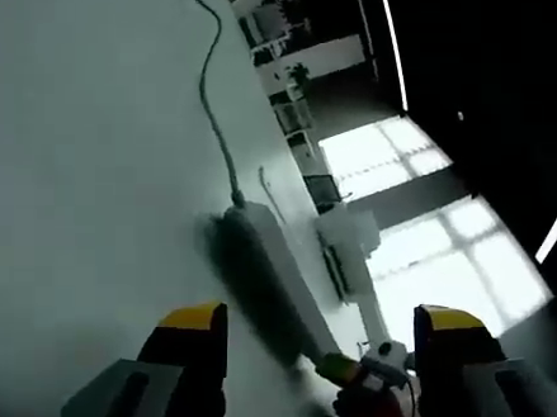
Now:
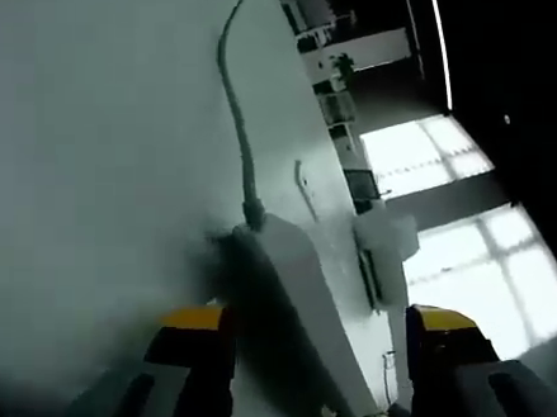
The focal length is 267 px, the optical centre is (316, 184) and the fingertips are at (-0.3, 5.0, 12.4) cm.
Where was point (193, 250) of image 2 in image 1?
[185, 236]
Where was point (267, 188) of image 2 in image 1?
[242, 184]
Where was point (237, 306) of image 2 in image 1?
[229, 282]
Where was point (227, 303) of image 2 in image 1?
[220, 282]
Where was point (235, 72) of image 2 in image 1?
[214, 105]
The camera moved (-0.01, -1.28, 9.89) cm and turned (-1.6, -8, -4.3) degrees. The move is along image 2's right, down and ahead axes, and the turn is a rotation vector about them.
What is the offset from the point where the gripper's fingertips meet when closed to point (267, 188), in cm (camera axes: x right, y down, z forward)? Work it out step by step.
In image 1: (242, 184)
Lens distortion: too large to triangulate
Estimated depth ≈ 26.7 cm
Right of the camera = (x - centre x) × depth / focal length = (267 - 316) × 26.7 / 267 = -4.9 cm
Down from the camera = (y - centre y) × depth / focal length = (188 - 184) × 26.7 / 267 = 0.4 cm
Offset = (right, down, depth) - fingertips = (-4.9, 0.4, 26.7) - (-0.3, 5.0, 12.4) = (-4.6, -4.6, 14.3) cm
Between the fingers? no
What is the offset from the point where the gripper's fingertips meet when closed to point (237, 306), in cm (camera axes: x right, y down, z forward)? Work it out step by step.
In image 1: (229, 282)
Lens distortion: too large to triangulate
Estimated depth ≈ 15.8 cm
Right of the camera ≈ -5.2 cm
Down from the camera ≈ 8.0 cm
Offset = (right, down, depth) - fingertips = (-5.2, 8.0, 15.8) - (-0.3, 5.0, 12.4) = (-4.9, 3.0, 3.4) cm
Between the fingers? no
